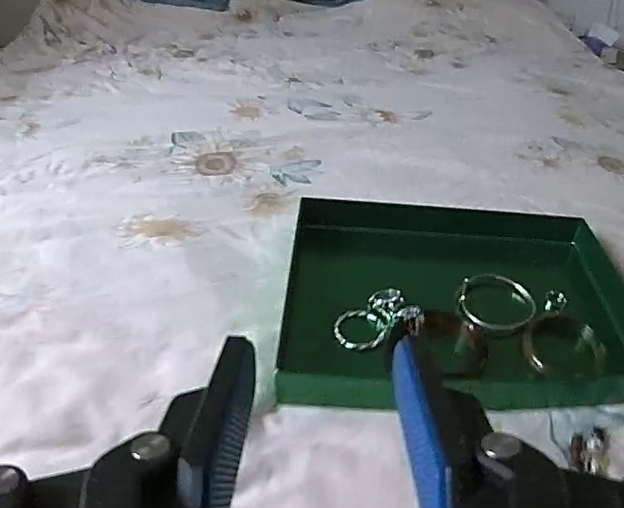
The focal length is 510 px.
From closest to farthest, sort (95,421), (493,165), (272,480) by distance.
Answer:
(272,480)
(95,421)
(493,165)

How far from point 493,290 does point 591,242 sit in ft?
0.424

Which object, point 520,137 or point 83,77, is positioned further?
point 83,77

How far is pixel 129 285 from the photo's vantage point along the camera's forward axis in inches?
16.71

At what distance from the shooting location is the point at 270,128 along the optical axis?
2.334ft

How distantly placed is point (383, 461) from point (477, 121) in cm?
61.6

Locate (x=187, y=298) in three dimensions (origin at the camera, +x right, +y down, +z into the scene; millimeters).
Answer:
(-104, 37, 416)

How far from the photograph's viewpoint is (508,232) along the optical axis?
49.8cm

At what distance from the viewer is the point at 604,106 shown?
906 millimetres

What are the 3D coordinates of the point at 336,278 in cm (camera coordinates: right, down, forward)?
(2.2, 2.1, 44.7)

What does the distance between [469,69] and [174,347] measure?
0.921 meters

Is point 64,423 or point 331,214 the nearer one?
point 64,423

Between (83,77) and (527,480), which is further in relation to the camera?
(83,77)

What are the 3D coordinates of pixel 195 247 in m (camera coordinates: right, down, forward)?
(-0.109, -0.005, 0.472)

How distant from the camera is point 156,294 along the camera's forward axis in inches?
16.43

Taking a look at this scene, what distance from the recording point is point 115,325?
38.6cm

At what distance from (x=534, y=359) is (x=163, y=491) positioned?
0.349 meters

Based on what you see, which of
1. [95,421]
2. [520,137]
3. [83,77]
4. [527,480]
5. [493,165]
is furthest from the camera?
[83,77]

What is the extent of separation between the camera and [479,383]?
31.5cm

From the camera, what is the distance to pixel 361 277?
451 millimetres

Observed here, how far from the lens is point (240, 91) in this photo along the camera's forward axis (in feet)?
2.774

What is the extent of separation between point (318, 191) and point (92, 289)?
26.9 centimetres

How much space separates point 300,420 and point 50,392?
7.13 inches
